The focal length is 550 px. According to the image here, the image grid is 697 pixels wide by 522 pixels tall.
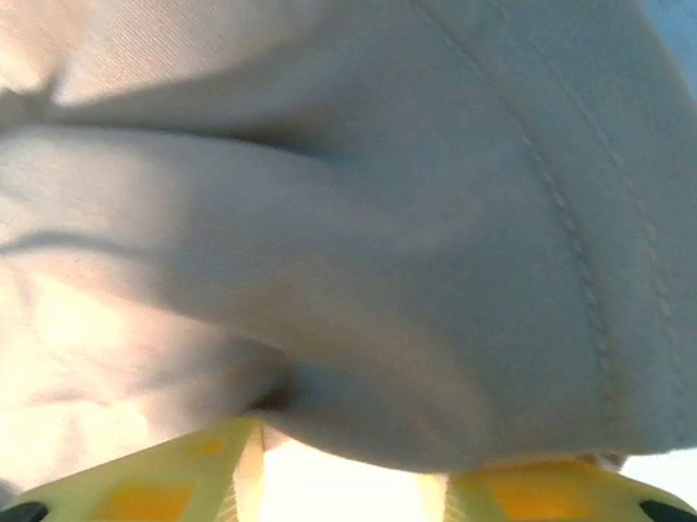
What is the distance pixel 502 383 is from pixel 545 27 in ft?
0.158

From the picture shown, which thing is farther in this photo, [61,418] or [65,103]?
[61,418]

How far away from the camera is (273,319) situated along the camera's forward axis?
9.0 centimetres

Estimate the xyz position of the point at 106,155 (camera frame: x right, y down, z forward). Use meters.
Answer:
(-0.043, -0.019, 0.095)

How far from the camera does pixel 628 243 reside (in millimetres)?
73

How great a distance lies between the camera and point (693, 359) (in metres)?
0.076

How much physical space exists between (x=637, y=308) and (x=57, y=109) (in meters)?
0.099

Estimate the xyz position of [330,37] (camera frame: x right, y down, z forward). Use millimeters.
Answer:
(-2, -31, 74)

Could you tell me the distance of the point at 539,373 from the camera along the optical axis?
0.079 meters

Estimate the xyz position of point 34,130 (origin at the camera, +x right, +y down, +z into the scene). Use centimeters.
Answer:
(-5.9, -2.5, 10.1)

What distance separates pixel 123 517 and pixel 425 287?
50mm

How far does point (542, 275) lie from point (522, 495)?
28mm

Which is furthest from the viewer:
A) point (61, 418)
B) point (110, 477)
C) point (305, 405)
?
point (61, 418)

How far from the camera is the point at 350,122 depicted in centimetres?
8.0

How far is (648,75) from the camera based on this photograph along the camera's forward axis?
0.228 ft

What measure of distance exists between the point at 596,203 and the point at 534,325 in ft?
0.060

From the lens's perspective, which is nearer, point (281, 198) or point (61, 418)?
point (281, 198)

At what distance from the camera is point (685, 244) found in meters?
0.072

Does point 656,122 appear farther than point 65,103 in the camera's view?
No

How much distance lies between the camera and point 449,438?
0.266ft

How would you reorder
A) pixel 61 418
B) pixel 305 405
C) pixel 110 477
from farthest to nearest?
pixel 61 418 > pixel 305 405 > pixel 110 477

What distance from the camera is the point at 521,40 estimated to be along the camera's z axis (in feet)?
0.232
